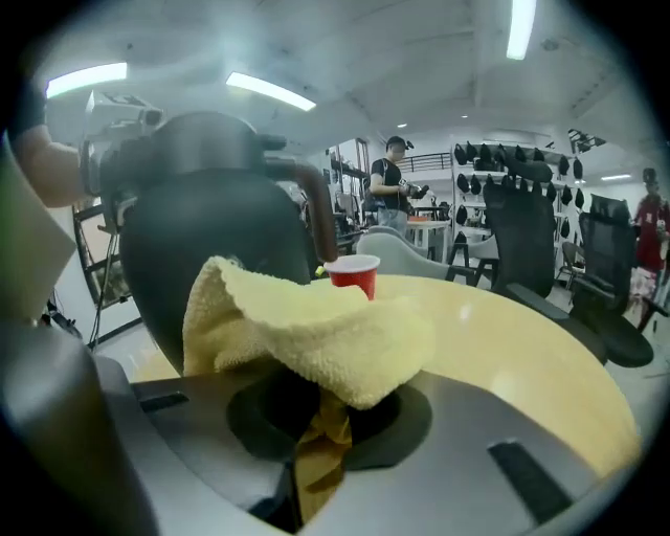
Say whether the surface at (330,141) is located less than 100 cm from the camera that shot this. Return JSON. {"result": false}
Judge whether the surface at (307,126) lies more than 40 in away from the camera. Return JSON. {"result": true}
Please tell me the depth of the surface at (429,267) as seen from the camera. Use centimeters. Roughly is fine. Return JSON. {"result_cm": 67}
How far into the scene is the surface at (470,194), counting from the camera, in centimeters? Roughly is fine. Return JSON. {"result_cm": 160}
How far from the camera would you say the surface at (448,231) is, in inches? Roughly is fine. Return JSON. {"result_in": 85}
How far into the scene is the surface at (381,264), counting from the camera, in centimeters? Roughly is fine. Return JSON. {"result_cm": 68}
